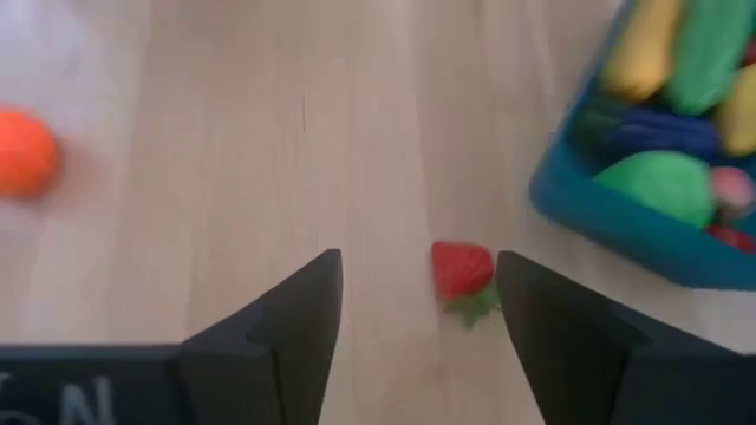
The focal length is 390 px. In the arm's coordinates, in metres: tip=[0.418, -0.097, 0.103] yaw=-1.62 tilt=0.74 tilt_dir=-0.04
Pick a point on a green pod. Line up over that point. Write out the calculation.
Green pod: pixel (717, 23)
Going straight down, the gripper lands at: (398, 319)
Gap right in the picture ≈ 0.177 m
Gap up in the picture ≈ 0.152 m
Picture right, in the arm's axes = (cos(yaw), sin(yaw)) = (cos(-1.62), sin(-1.62)) = (-0.049, -0.999)
Picture up, in the arm's axes = (-sin(yaw), cos(yaw)) = (0.999, -0.049)
Move = gap right * picture right + gap up * picture up = 0.177 * (-0.049, -0.999) + 0.152 * (0.999, -0.049) = (0.143, -0.184) m
New position = tip + move = (0.418, -0.097) + (0.143, -0.184) = (0.561, -0.281) m
Length of the move = sqrt(0.143^2 + (-0.184)^2) = 0.233 m
Lined up already (within 0.02 m)? 0.233 >= 0.02, so no
